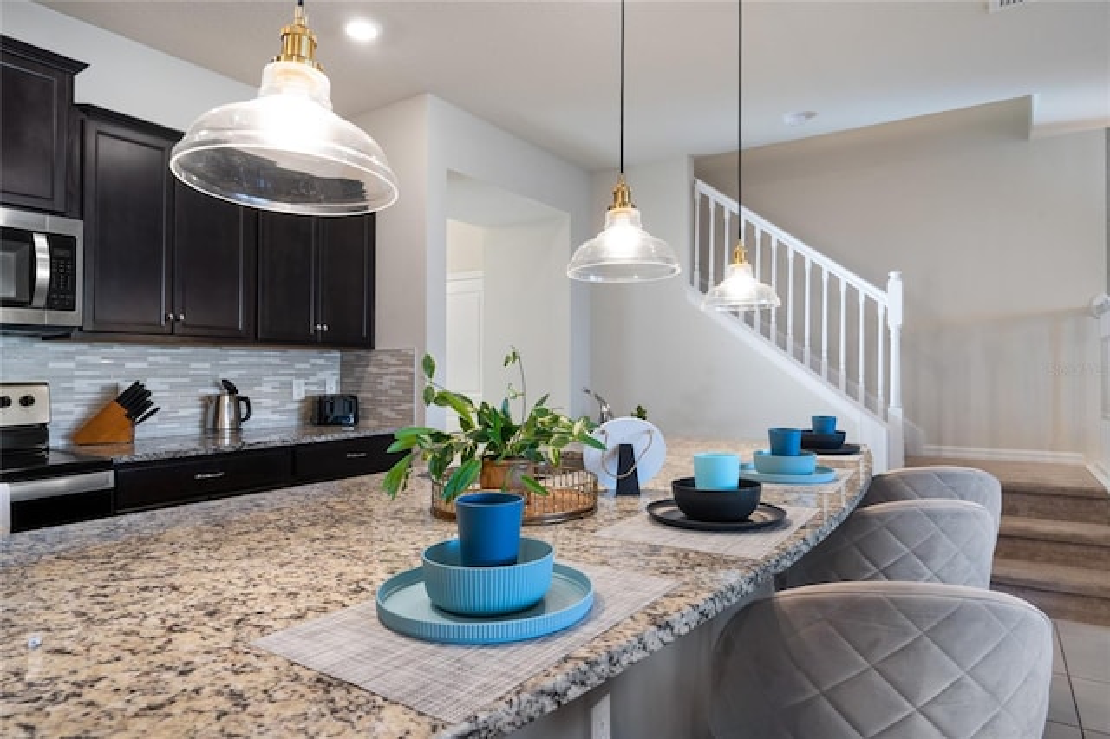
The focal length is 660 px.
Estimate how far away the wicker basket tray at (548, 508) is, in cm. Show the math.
Opposite edges: (430, 512), (598, 482)
Actual size: about 37.4 cm
Size in pixels = sqrt((598 - 430)^2 + (512 - 482)^2) = 171 px
Depth = focal length * actual size / size in pixels = 660 * 37.4 / 171 = 144.4 cm
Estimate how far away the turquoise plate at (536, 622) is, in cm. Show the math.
Opposite edges: (374, 607), (595, 601)
Actual size: about 26.2 cm
Size in pixels = sqrt((595 - 374)^2 + (607 - 601)^2) = 221 px
Depth = focal length * actual size / size in pixels = 660 * 26.2 / 221 = 78.2 cm
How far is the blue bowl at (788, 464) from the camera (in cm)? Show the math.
Opposite edges: (753, 462), (817, 464)
Actual size: about 18.3 cm
Size in pixels = sqrt((817 - 753)^2 + (464 - 462)^2) = 64 px
Depth = focal length * actual size / size in pixels = 660 * 18.3 / 64 = 188.7 cm
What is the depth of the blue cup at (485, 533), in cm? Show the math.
Opposite edges: (489, 490), (489, 567)
Actual size: about 9.4 cm
Size in pixels = 567 - 490 = 77 px
Depth = focal length * actual size / size in pixels = 660 * 9.4 / 77 = 80.6 cm
